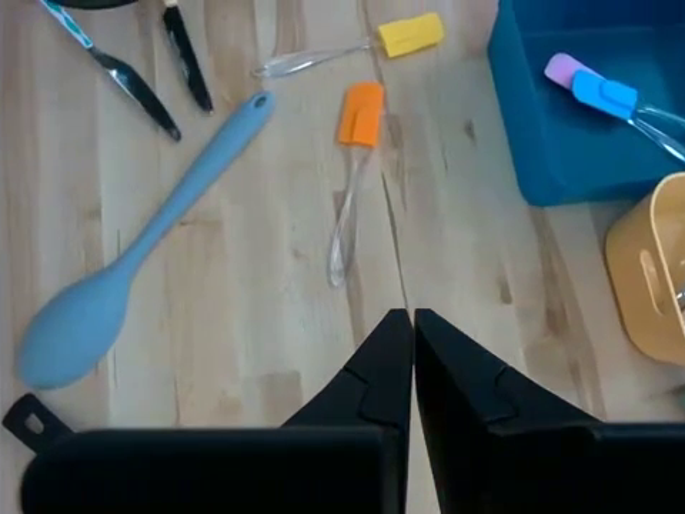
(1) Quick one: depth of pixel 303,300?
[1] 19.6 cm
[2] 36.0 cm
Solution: [2] 36.0 cm
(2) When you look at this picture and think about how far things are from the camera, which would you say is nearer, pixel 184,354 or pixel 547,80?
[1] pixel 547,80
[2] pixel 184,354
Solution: [2] pixel 184,354
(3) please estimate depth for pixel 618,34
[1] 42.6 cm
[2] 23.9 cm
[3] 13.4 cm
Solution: [1] 42.6 cm
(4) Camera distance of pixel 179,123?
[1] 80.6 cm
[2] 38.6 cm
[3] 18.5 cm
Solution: [2] 38.6 cm
